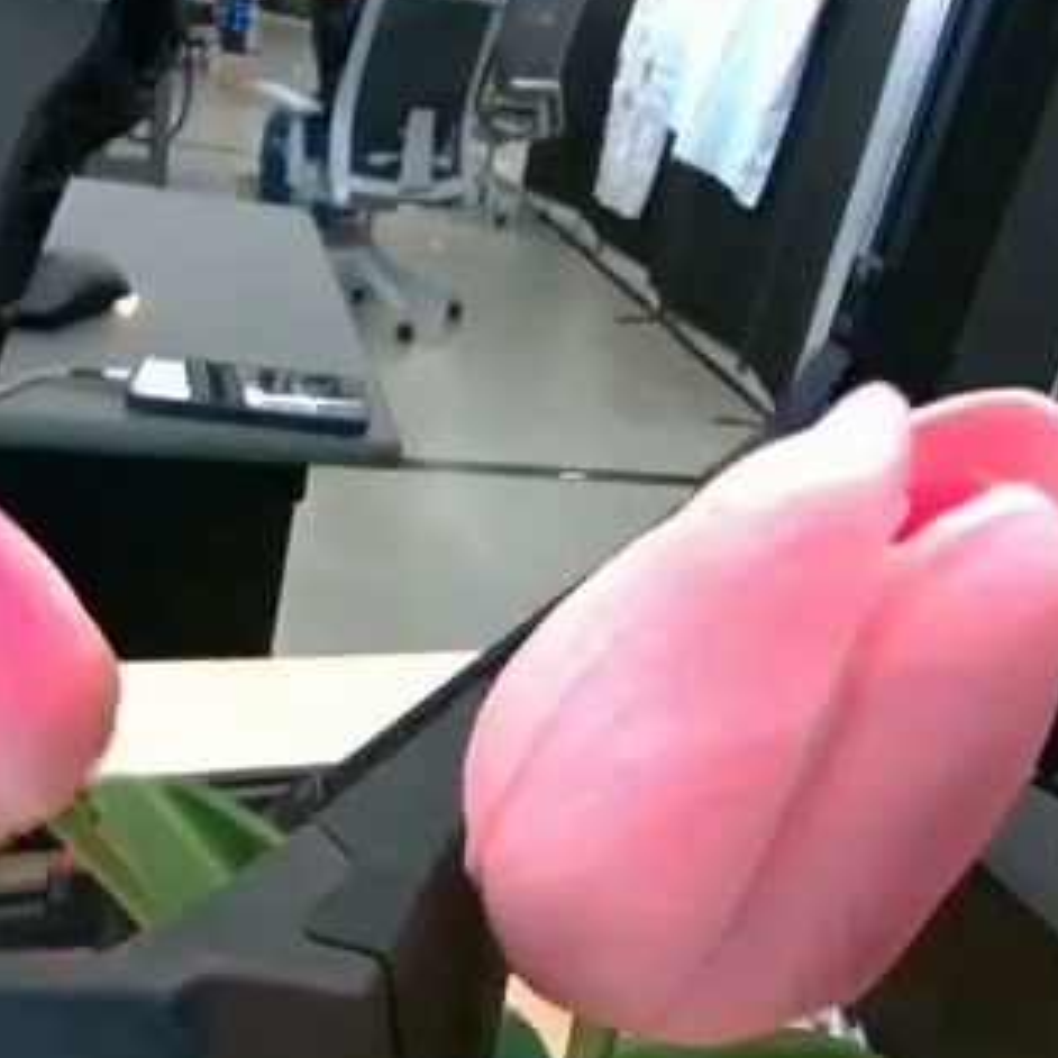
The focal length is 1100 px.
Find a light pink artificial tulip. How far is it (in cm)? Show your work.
Location: (766, 719)
Opposite edges: (619, 556), (981, 843)
Span in the image = sqrt((981 - 619)^2 + (843 - 556)^2) = 462 px
Actual span: about 2.9 cm
Depth = focal length * actual span / span in the image = 1100 * 2.9 / 462 = 6.9 cm
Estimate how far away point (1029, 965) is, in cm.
6.4
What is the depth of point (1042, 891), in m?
0.065
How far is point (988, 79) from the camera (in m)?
0.362
